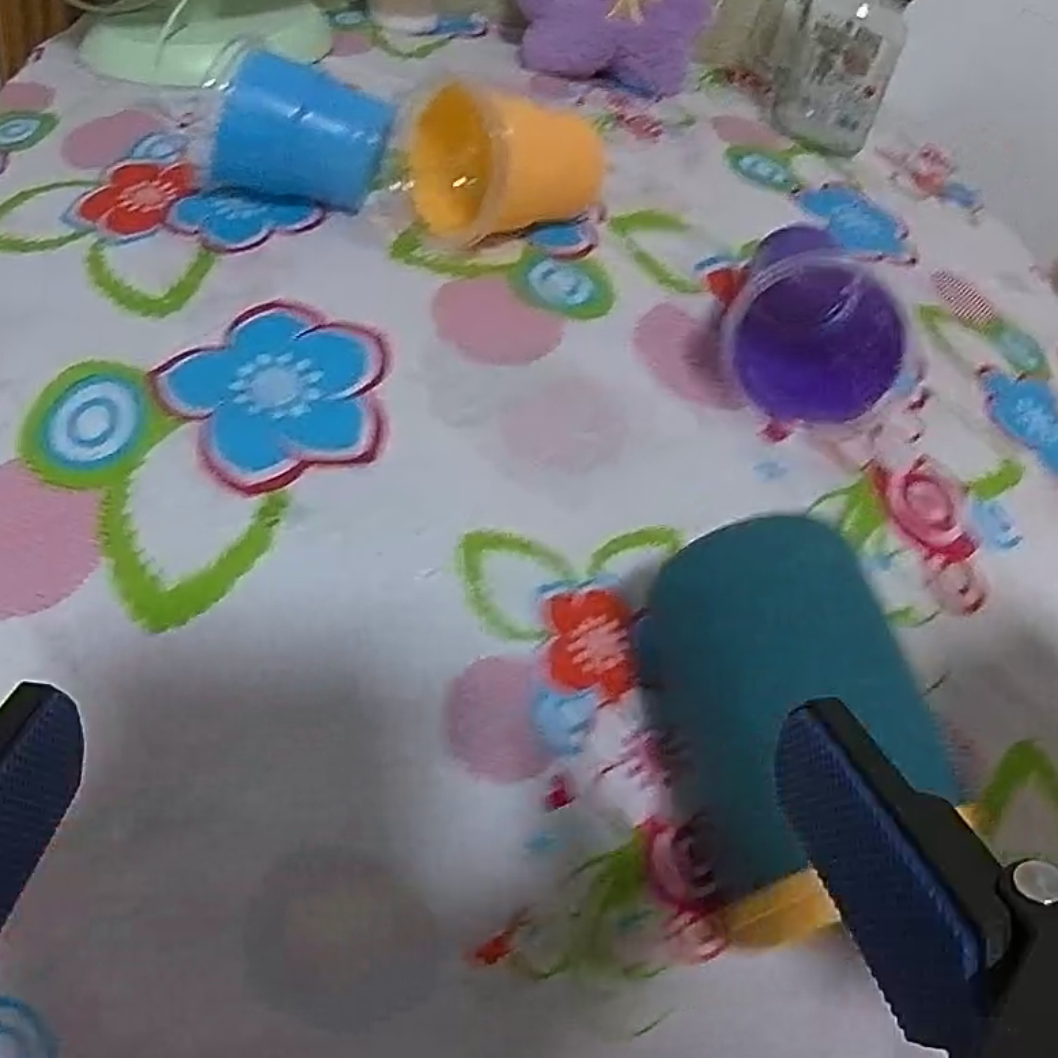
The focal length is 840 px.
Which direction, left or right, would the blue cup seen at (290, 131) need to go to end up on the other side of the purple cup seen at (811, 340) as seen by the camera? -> Right.
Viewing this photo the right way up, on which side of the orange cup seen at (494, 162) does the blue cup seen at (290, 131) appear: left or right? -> Left.
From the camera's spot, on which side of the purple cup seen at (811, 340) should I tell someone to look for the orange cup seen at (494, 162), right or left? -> Left.
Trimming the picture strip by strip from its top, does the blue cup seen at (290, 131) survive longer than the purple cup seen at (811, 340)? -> No.
